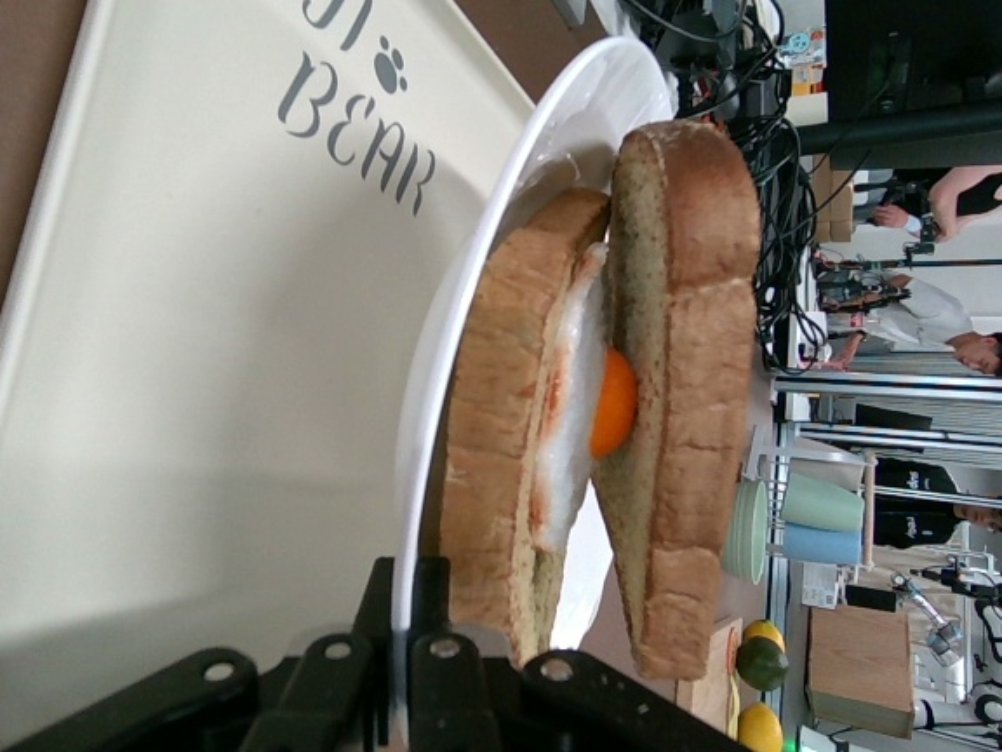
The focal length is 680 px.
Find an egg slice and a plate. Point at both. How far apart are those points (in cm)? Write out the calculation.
Egg slice: pixel (562, 463), depth ≈ 16.9 cm
Plate: pixel (609, 91), depth ≈ 18.4 cm
Gap across the image ≈ 10.0 cm
Depth gap = 18.4 - 16.9 = 1.5 cm
Straight-line distance = √(gap across the image² + depth gap²) = √(10.0² + 1.5²) = 10.1 cm
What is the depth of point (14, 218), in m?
0.139
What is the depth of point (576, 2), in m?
0.386
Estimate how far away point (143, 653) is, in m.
0.163
